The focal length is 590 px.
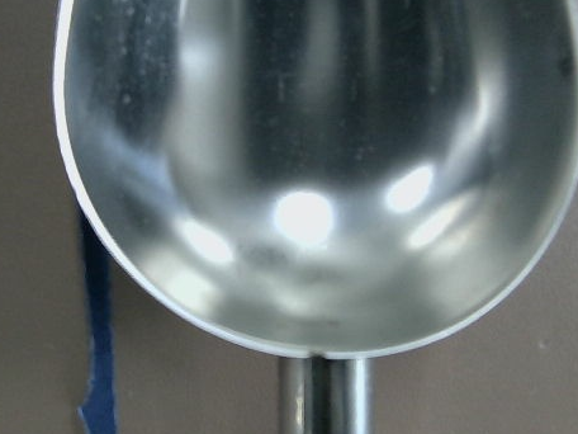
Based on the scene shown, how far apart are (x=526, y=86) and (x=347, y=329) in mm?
68

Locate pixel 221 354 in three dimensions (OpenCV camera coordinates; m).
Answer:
(-0.018, 0.037, 0.155)

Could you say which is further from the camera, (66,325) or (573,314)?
(573,314)

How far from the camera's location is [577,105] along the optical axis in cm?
13.8

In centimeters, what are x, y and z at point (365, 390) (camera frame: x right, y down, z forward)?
(1.6, 3.7, 12.6)

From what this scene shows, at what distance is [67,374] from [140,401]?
2.0 cm

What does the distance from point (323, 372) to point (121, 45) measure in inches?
3.08

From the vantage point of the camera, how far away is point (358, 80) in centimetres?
13.6

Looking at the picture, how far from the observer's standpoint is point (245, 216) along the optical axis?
0.415 feet

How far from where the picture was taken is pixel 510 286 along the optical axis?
5.16 inches

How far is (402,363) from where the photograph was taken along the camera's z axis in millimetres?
163

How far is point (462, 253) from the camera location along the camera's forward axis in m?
0.130

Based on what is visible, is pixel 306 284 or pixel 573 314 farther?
pixel 573 314

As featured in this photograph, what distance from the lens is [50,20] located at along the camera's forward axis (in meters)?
0.138

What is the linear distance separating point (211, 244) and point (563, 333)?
0.355ft

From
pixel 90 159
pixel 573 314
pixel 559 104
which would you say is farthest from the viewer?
pixel 573 314

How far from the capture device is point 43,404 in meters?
0.150

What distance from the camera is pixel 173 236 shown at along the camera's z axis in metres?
0.119

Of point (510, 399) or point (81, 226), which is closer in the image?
point (81, 226)

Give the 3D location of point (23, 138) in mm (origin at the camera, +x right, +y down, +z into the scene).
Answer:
(-65, -19, 141)

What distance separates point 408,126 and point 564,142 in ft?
0.112

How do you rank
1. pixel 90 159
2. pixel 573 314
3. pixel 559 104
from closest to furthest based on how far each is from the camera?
pixel 90 159 < pixel 559 104 < pixel 573 314

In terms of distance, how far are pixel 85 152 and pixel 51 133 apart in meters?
0.033
